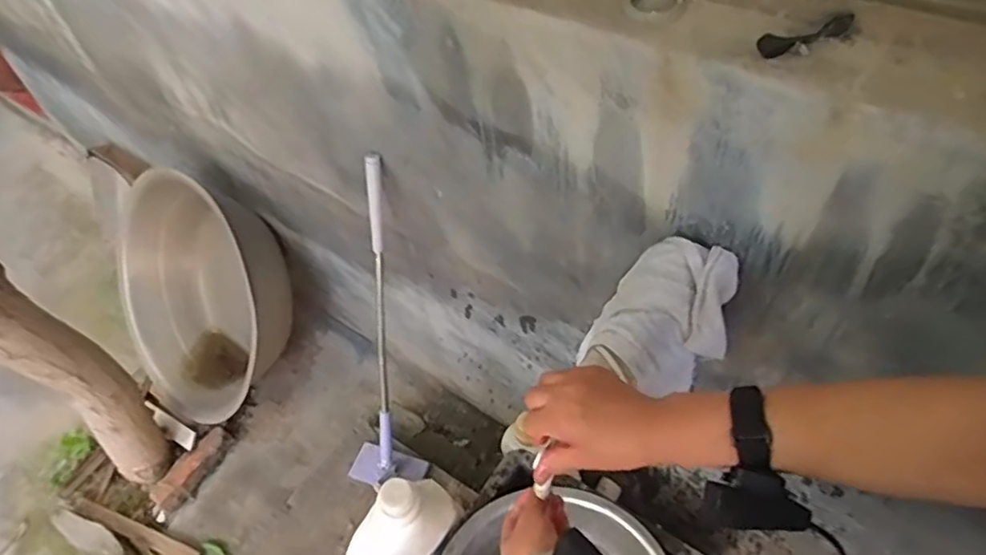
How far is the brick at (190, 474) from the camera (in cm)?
171.5
